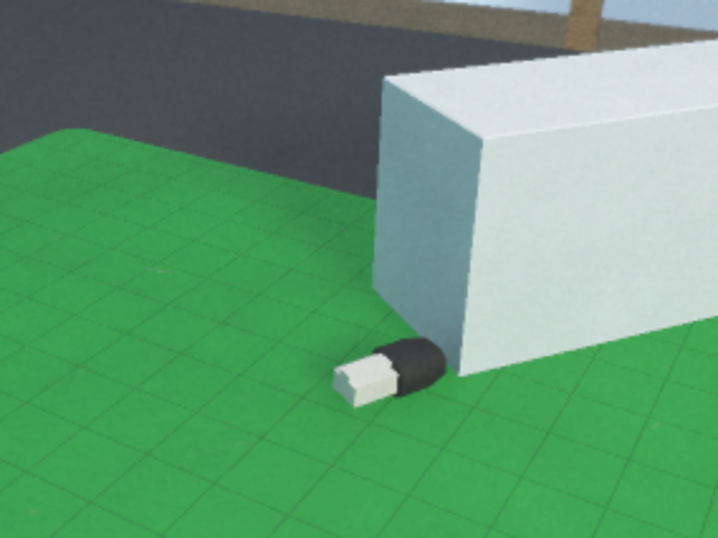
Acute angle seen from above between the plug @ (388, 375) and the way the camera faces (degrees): 54°
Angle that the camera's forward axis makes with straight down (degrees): 62°
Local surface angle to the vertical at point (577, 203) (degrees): 0°
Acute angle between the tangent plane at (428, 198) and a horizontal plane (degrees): 90°
